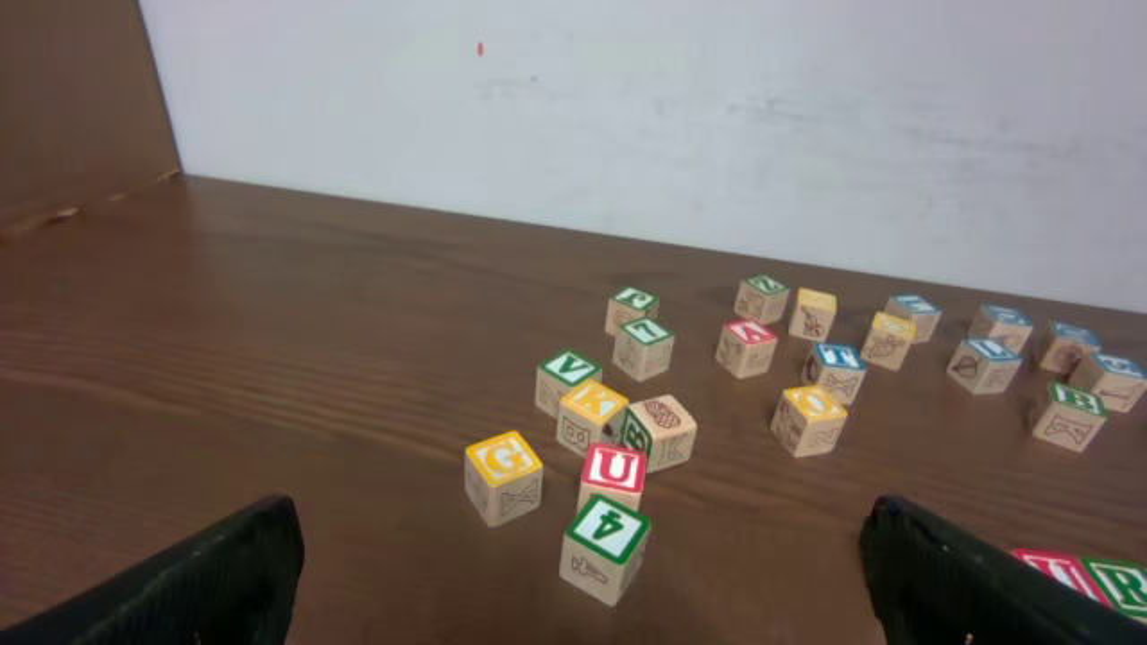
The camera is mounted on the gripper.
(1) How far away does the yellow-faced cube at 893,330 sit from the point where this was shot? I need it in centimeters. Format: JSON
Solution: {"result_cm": 43.9}
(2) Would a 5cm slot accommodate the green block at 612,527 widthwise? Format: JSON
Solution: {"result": true}
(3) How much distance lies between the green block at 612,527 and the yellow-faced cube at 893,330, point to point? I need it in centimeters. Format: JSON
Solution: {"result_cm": 29.8}
